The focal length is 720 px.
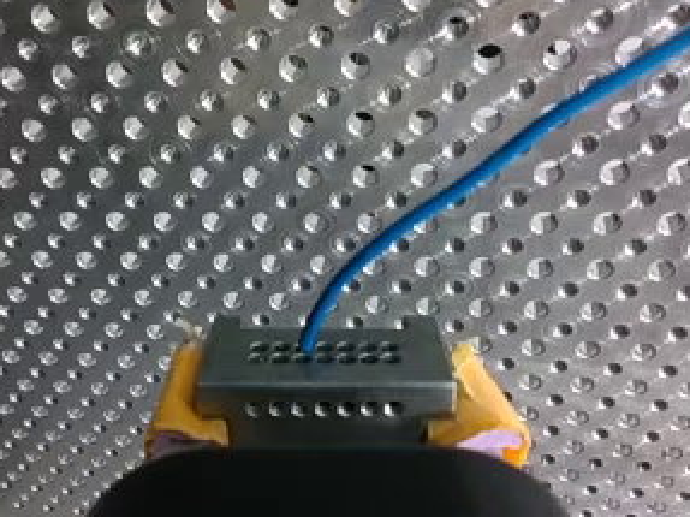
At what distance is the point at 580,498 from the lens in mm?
347

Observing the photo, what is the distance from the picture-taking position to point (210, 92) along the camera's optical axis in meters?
0.243

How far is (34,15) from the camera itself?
234 millimetres

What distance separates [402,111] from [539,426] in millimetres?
161

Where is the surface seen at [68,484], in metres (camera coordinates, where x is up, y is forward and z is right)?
(-0.130, 0.410, -0.159)

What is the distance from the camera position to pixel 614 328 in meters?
0.280

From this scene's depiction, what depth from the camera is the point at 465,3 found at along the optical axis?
213mm

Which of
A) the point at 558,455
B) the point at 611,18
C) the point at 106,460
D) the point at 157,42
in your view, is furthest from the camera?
the point at 106,460

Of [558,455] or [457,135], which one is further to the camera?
[558,455]

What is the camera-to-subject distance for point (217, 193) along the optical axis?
26.8 centimetres

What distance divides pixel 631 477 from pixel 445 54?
218 mm

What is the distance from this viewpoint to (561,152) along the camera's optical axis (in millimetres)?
238

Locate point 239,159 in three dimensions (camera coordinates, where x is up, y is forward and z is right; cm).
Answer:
(3.5, 25.7, -3.8)

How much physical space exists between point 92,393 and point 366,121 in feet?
0.674

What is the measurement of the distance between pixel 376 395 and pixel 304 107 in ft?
0.486

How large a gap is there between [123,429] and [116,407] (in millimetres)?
17

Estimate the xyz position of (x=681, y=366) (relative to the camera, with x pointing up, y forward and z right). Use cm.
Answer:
(-4.2, 28.7, 13.0)

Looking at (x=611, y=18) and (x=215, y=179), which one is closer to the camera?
(x=611, y=18)

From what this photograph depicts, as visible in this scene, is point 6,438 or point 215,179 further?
point 6,438

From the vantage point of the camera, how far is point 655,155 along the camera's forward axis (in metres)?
0.235

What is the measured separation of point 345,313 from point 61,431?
0.608 feet

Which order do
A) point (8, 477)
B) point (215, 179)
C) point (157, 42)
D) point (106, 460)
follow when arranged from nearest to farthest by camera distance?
point (157, 42), point (215, 179), point (106, 460), point (8, 477)

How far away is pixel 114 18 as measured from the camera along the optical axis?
231 millimetres
